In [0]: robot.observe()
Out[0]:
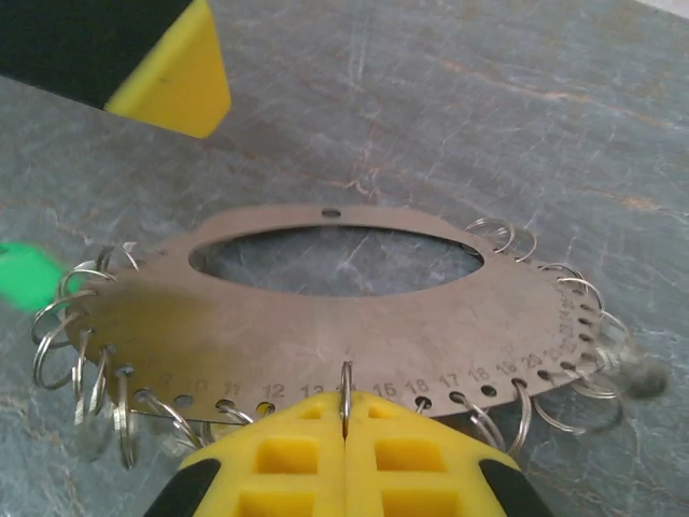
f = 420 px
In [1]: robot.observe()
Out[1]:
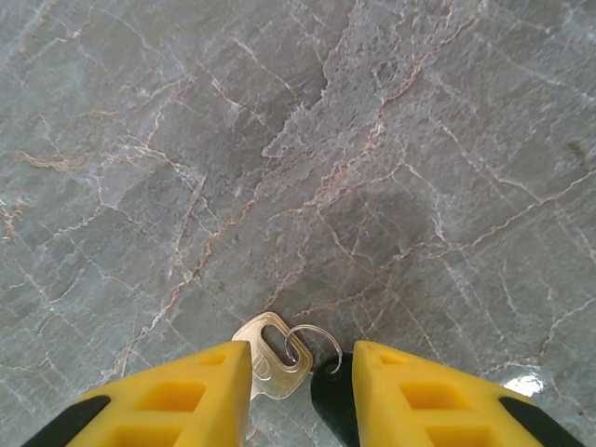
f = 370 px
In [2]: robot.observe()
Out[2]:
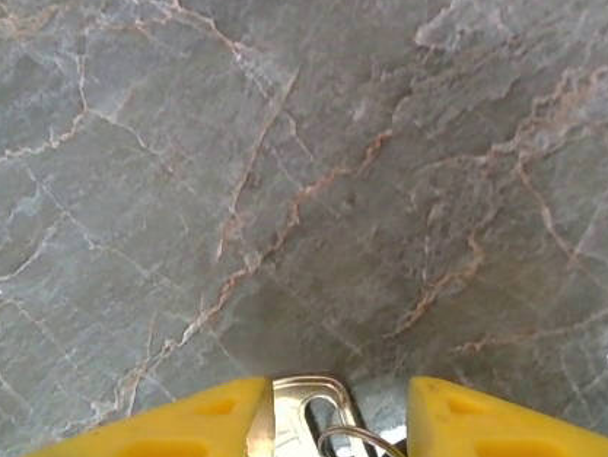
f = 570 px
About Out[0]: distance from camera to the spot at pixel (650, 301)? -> Along the camera's viewing axis, the spot at pixel (650, 301) is 18.0 cm out.
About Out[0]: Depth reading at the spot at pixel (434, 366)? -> In camera coordinates, the spot at pixel (434, 366) has a depth of 11.6 cm.
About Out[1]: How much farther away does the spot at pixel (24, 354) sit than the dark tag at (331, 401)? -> Along the optical axis, the spot at pixel (24, 354) is offset behind the dark tag at (331, 401) by 2.4 cm.
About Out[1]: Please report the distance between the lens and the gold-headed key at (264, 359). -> The camera is separated from the gold-headed key at (264, 359) by 11.3 cm.
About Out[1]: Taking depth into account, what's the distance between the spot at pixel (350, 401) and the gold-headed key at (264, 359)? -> The distance of the spot at pixel (350, 401) from the gold-headed key at (264, 359) is about 2.9 cm.
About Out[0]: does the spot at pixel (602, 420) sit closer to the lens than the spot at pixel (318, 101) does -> yes
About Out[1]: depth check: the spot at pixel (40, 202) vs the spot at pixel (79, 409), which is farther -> For the spot at pixel (40, 202) versus the spot at pixel (79, 409), the deeper object is the spot at pixel (40, 202).
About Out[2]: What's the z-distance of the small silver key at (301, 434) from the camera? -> From the lens, the small silver key at (301, 434) is about 10.7 cm away.
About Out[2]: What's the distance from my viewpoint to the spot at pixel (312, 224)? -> Judging by eye, the spot at pixel (312, 224) is 9.9 cm from the camera.
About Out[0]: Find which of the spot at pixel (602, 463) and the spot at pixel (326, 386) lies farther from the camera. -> Of the spot at pixel (602, 463) and the spot at pixel (326, 386), the one farther from the camera is the spot at pixel (602, 463).
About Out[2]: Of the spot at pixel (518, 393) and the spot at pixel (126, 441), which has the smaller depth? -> Comparing the spot at pixel (518, 393) and the spot at pixel (126, 441), the smaller distance from the camera belongs to the spot at pixel (126, 441).
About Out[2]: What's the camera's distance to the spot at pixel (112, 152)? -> The distance between the lens and the spot at pixel (112, 152) is 10.5 cm.
